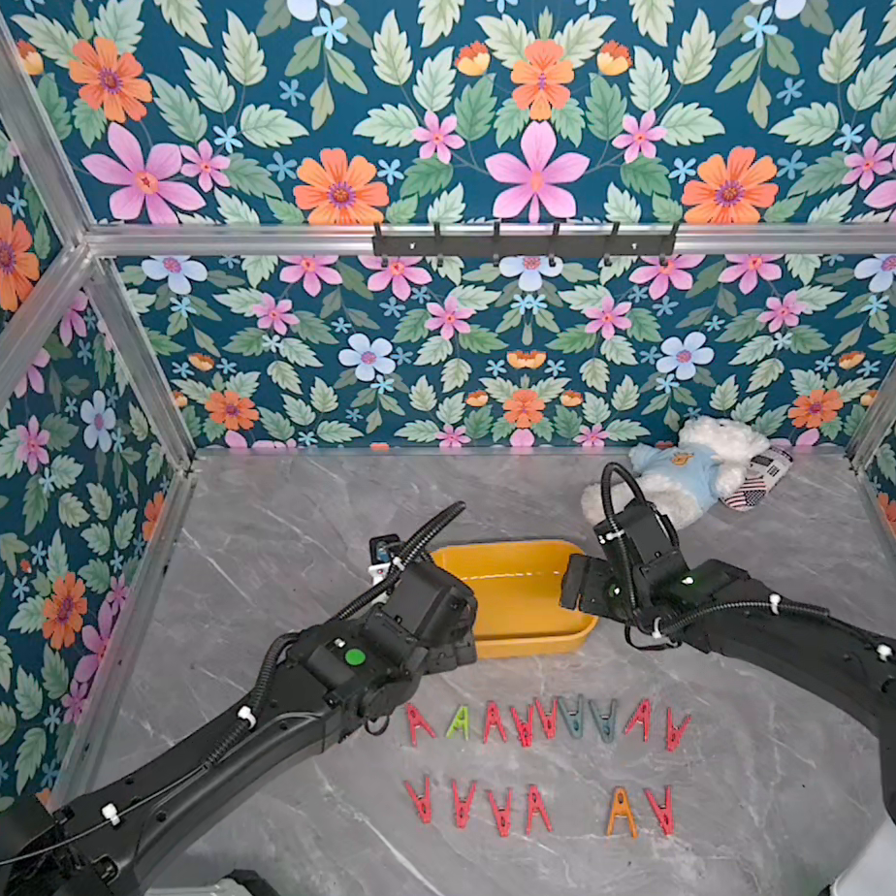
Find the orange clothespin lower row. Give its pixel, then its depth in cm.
(621, 806), 84.3 cm
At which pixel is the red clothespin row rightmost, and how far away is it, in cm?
(674, 734), 90.1 cm
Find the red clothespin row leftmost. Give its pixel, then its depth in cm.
(414, 717), 91.9 cm
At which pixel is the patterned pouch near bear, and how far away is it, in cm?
(764, 469), 115.5 cm
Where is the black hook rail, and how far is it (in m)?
(438, 245), 0.941 m
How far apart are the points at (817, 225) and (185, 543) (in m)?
1.023
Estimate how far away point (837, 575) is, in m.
1.071
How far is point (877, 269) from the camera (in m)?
1.001
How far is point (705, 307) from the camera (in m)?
1.053
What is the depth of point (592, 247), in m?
0.939
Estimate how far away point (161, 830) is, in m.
0.435
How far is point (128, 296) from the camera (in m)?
1.030
